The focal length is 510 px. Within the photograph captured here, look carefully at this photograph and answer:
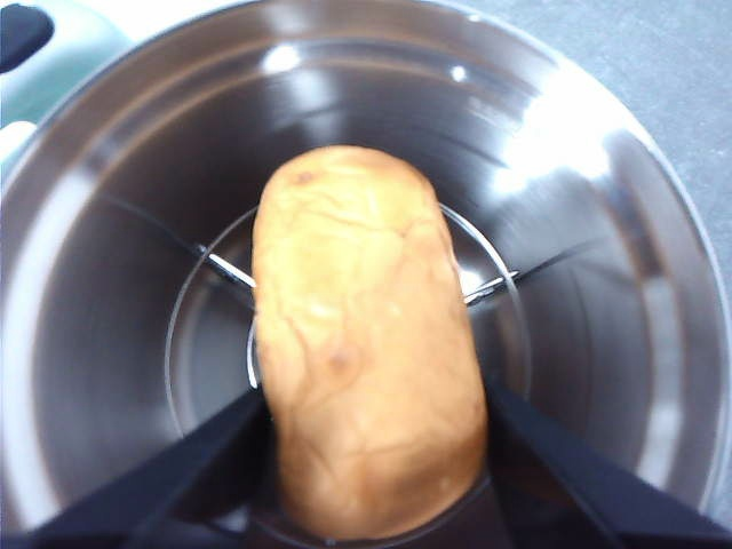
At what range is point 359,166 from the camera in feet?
0.38

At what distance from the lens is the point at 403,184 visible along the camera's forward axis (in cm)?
11.6

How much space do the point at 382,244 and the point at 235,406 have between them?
4.5 cm

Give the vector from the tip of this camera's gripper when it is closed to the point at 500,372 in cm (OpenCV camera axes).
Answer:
(3.7, 0.1, 3.5)

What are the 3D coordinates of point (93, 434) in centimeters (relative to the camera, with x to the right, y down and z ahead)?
(-6.4, 3.7, 11.9)

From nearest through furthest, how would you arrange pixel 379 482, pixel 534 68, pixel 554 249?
pixel 379 482, pixel 534 68, pixel 554 249

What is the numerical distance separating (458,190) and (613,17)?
0.730 feet

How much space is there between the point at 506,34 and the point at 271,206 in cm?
6.7

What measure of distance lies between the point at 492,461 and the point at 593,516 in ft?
0.14

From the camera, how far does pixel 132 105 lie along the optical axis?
117mm

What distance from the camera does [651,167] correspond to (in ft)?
0.38

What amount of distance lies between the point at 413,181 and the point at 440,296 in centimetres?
2.8

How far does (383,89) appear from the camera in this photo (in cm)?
13.4

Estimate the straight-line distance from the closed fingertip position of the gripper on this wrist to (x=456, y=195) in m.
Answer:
0.07

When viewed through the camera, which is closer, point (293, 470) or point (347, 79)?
point (293, 470)

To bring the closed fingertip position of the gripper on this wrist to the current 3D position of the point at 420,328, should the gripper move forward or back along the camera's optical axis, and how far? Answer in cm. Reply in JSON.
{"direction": "back", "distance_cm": 1.9}

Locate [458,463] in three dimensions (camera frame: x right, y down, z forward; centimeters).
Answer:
(1.6, 3.7, 10.1)

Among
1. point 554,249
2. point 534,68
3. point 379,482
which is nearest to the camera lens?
point 379,482

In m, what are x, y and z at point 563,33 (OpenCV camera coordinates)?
(0.106, -0.136, 0.293)

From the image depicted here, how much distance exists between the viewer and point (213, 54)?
120 mm

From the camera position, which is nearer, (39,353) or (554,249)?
(39,353)

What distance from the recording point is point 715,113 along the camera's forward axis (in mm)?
285

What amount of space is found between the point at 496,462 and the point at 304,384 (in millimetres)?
44

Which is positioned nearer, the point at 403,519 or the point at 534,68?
the point at 403,519

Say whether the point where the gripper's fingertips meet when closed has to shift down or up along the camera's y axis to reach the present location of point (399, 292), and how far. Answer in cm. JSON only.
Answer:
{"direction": "up", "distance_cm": 2.6}

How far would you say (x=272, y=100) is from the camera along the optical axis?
13.2 centimetres

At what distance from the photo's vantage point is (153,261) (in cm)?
13.8
